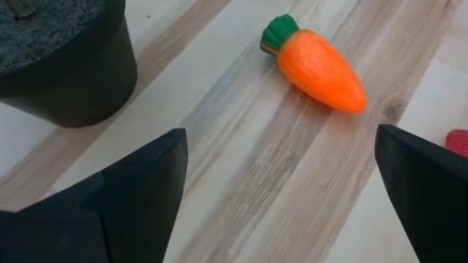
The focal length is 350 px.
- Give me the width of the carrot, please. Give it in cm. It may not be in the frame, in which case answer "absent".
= 3.8
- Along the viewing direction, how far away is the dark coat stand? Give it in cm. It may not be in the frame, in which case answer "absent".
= absent
